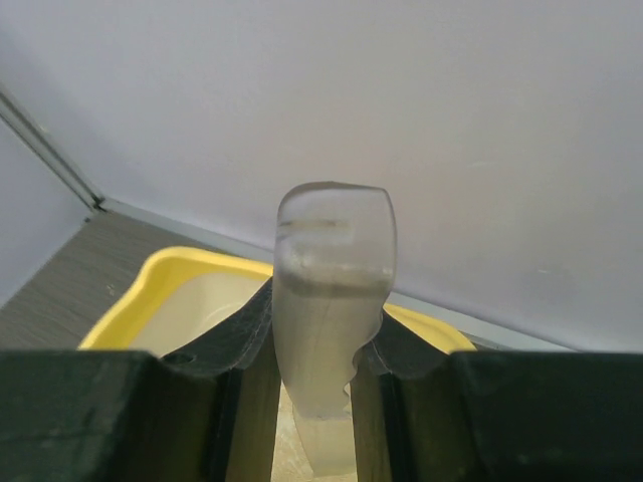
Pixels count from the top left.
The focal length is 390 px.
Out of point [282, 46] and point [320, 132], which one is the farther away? Point [320, 132].
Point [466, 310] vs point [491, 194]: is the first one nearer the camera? No.
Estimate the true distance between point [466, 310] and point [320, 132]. ~267 millimetres.
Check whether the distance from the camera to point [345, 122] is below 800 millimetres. Yes.
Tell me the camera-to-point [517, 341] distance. ~419 millimetres.
